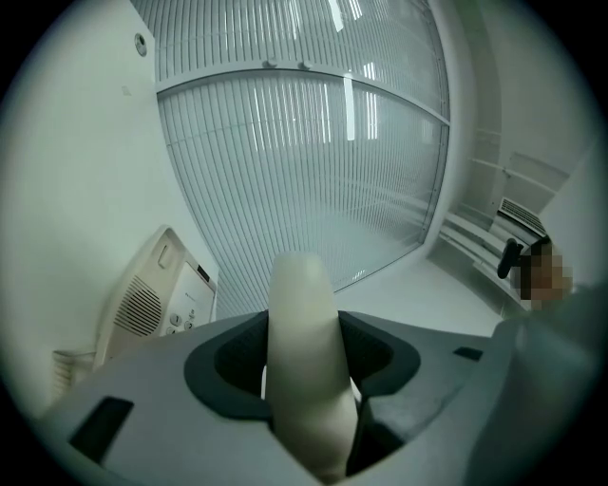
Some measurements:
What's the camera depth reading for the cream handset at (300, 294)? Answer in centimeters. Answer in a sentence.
The distance from the camera to the cream handset at (300, 294) comes out to 9.9 centimetres.
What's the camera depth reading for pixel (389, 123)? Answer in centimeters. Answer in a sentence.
The distance from the camera to pixel (389, 123) comes out to 52.0 centimetres.
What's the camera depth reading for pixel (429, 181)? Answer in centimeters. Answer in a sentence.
The distance from the camera to pixel (429, 181) comes out to 84.6 centimetres.
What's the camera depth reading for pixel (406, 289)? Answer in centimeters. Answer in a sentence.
The distance from the camera to pixel (406, 289) comes out to 104.3 centimetres.
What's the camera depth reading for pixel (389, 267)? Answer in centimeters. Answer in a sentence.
The distance from the camera to pixel (389, 267) comes out to 109.3 centimetres.
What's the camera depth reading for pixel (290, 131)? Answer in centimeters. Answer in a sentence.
The distance from the camera to pixel (290, 131) comes out to 42.0 centimetres.
